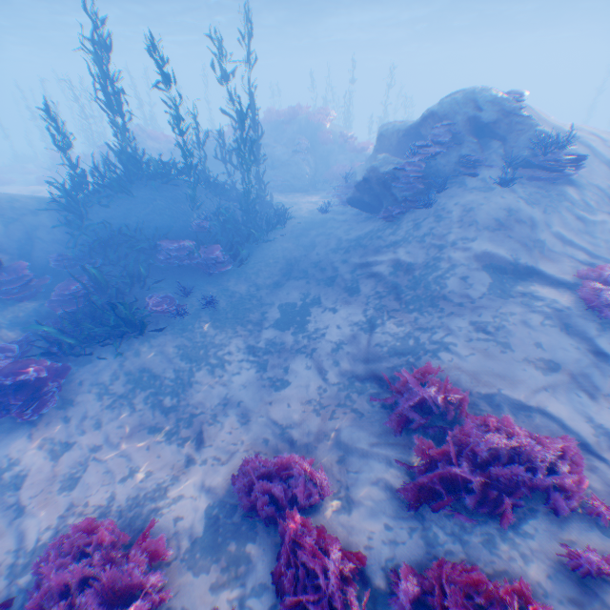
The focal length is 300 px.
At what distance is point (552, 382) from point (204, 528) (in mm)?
6562

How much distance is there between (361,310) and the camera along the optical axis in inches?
322

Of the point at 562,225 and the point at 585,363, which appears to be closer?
the point at 585,363

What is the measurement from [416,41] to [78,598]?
64.4 m

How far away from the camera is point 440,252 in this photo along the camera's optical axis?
8.24 meters

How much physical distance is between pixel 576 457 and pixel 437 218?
6563mm

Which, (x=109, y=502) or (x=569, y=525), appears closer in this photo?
(x=569, y=525)

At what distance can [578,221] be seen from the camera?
27.7ft

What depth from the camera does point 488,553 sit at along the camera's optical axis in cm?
369

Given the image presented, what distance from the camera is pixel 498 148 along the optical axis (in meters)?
9.80

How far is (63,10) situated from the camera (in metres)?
28.7

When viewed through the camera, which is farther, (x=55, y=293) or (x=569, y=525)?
(x=55, y=293)

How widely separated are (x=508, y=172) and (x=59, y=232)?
14.8m

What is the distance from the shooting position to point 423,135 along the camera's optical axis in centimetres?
1147

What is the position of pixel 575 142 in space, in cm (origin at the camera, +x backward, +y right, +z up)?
(-1023, 907, 545)

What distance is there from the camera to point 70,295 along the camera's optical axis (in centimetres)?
891

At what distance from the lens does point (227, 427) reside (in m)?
6.73

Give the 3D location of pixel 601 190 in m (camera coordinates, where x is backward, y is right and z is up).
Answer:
(-9.28, 9.03, 3.49)

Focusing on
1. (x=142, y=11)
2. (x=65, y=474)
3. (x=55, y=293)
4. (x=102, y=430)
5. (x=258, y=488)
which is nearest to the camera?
(x=258, y=488)

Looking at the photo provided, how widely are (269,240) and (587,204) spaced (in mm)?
10095

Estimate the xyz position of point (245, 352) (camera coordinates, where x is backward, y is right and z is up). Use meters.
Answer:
(-8.13, -1.59, -1.26)

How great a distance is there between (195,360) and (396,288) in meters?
5.71

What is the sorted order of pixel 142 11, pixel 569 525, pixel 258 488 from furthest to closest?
pixel 142 11
pixel 258 488
pixel 569 525
